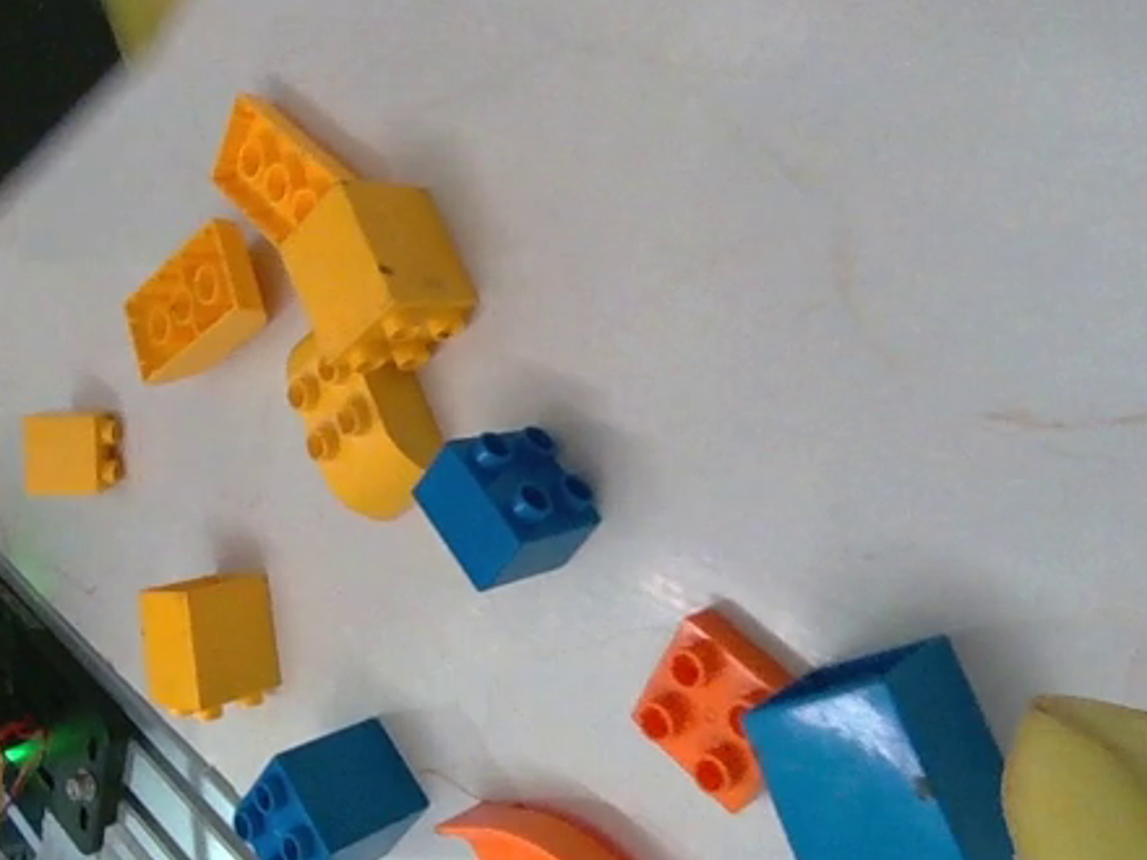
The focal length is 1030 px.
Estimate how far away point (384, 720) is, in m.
0.312
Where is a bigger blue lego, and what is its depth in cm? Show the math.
Location: (332, 803)
Edge pixels: (251, 846), (407, 768)
Size in the image = √((407 − 251)² + (846 − 768)²) = 174 px
True size ≈ 4.9 cm
Depth = focal length × true size / size in the image = 1030 × 4.9 / 174 = 29.0 cm
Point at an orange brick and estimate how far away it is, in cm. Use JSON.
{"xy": [710, 676], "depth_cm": 22.1}
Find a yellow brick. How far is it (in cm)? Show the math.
Location: (212, 650)
Edge pixels: (200, 580), (217, 715)
Size in the image = √((217 − 200)² + (715 − 580)²) = 136 px
True size ≈ 4.4 cm
Depth = focal length × true size / size in the image = 1030 × 4.4 / 136 = 33.3 cm
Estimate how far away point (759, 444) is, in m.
0.223
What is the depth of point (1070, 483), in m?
0.182
